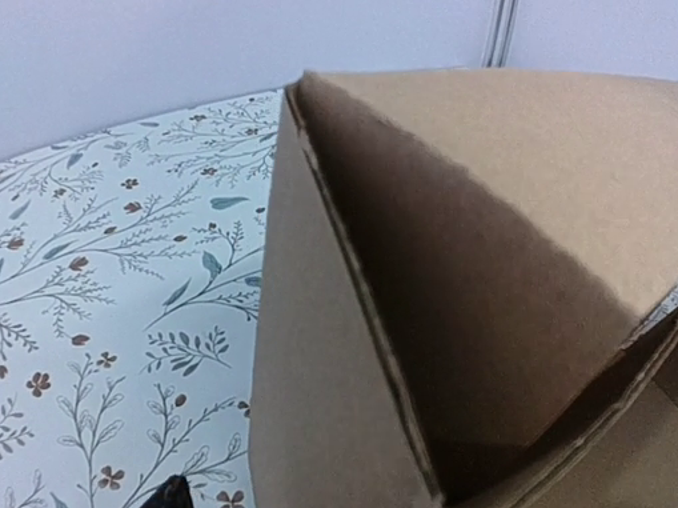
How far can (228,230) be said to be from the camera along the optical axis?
0.34 metres

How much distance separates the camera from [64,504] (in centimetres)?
17.1

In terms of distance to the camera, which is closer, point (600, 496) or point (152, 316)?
point (600, 496)

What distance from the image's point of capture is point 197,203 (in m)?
0.36

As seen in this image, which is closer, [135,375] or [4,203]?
[135,375]

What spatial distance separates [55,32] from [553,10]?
71.8cm

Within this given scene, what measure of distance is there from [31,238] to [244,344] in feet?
0.70

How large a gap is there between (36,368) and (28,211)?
0.18m

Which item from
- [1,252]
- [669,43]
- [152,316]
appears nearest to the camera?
[152,316]

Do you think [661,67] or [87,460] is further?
[661,67]

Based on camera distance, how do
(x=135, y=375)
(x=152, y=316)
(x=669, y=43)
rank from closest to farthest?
(x=135, y=375)
(x=152, y=316)
(x=669, y=43)

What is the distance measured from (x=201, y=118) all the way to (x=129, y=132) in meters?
0.09

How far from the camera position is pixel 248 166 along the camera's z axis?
412 mm

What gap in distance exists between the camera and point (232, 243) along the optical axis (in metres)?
0.33

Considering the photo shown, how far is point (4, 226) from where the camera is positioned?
0.32 m

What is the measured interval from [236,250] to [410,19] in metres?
0.50

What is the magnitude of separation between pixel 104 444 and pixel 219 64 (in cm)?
45.0

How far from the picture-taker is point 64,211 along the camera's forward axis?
34.3 cm

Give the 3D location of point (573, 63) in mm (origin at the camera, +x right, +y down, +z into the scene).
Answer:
(384, -312, 633)

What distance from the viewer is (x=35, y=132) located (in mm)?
418

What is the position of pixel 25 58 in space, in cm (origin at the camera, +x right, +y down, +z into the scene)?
(-32.2, -20.7, 36.4)

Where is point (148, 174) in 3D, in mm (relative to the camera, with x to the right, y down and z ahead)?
(-177, -75, 393)

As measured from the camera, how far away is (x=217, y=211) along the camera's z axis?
356mm
